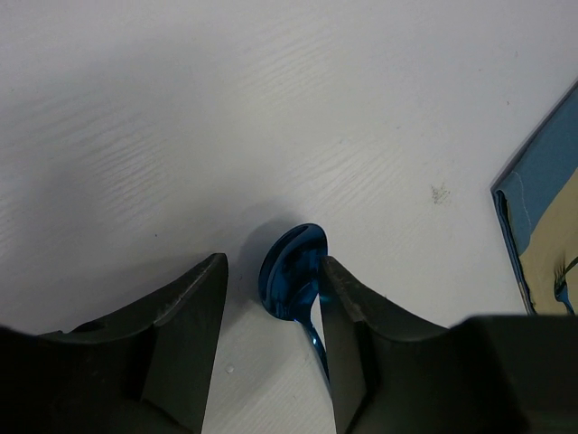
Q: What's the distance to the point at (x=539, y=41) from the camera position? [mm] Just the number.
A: 282
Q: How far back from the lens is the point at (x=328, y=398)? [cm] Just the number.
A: 19.0
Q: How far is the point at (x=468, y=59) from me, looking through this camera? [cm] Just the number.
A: 23.4
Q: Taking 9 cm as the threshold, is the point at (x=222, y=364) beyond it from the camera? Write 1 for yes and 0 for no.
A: 1
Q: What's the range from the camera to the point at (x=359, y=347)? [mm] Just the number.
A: 66
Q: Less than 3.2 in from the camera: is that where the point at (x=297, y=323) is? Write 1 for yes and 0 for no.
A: 0
